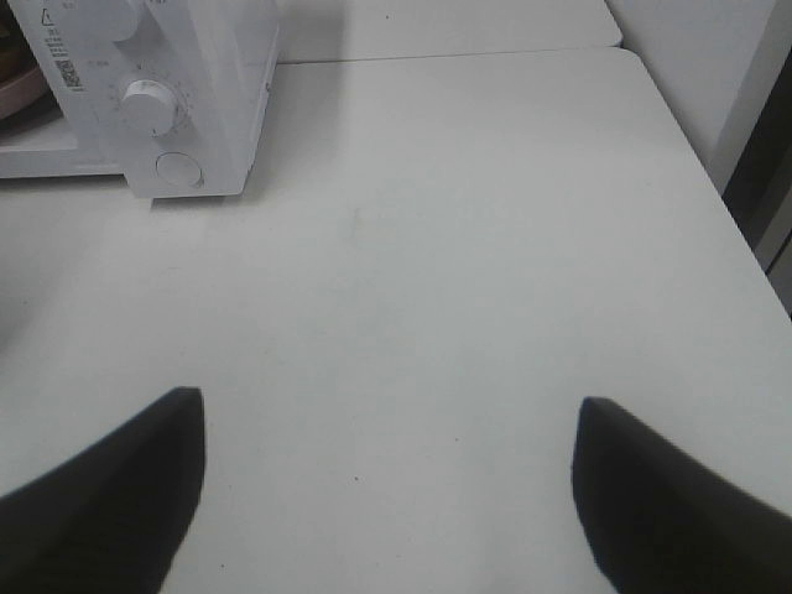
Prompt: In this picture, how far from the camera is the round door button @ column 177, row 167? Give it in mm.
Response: 503 mm

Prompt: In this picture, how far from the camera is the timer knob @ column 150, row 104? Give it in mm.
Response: 443 mm

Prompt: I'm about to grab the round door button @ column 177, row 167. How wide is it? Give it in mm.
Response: 35 mm

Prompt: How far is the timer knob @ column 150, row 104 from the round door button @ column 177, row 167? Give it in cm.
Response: 6.9 cm

